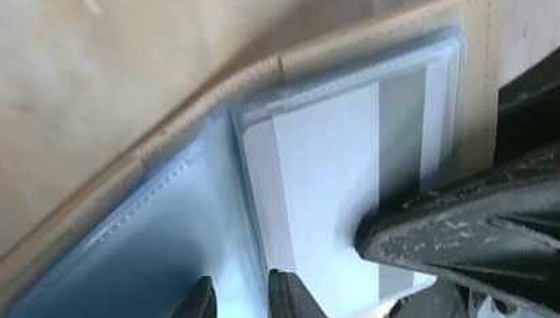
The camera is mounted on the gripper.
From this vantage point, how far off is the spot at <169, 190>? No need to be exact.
13 centimetres.
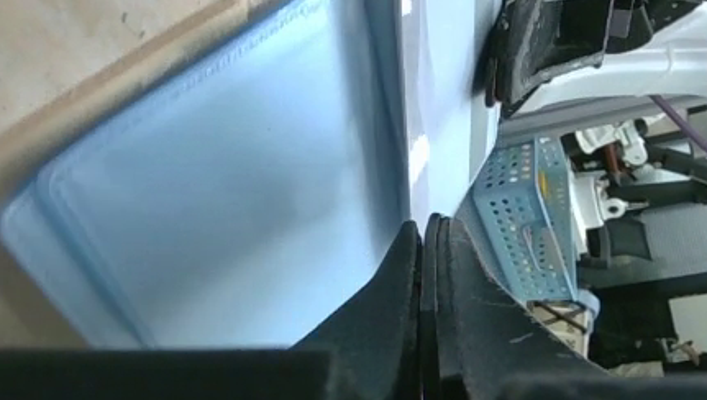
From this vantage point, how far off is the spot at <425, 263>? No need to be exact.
12 centimetres.
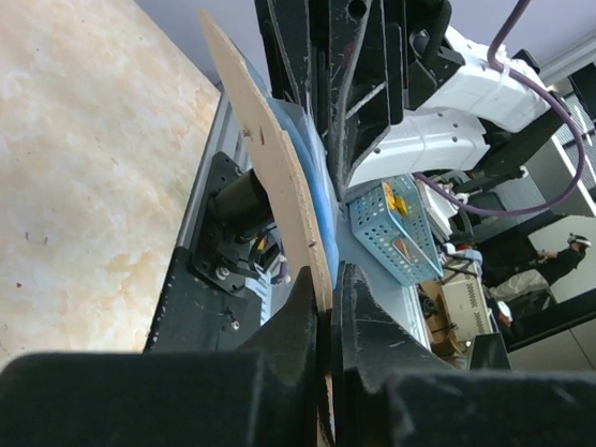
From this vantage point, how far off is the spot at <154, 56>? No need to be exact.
59 centimetres.
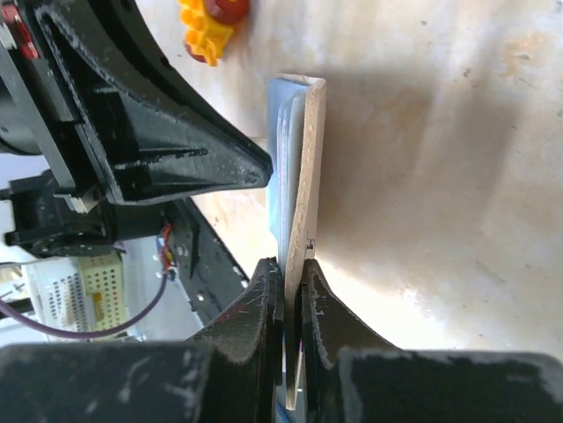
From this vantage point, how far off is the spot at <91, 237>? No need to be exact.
40 centimetres.
